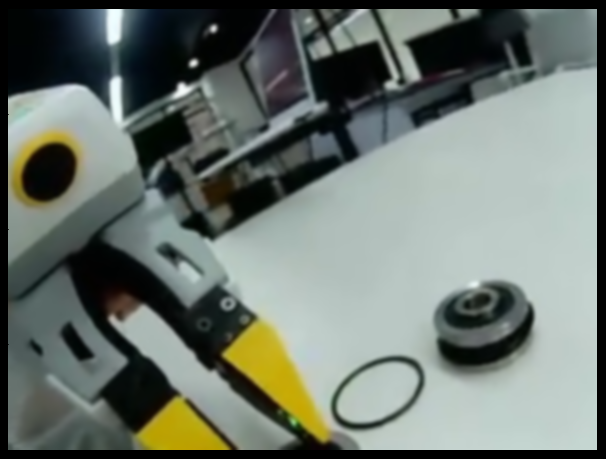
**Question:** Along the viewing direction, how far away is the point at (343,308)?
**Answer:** The camera is 259mm from the point at (343,308).

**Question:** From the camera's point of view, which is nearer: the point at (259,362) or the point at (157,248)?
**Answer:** The nearer one is the point at (259,362).

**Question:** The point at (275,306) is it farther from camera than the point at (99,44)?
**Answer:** nope

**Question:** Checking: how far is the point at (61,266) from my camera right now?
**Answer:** About 153mm from the camera.

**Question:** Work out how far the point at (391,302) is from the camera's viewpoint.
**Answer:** Maybe 238mm.

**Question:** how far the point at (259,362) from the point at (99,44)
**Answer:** It comes to 4026mm.

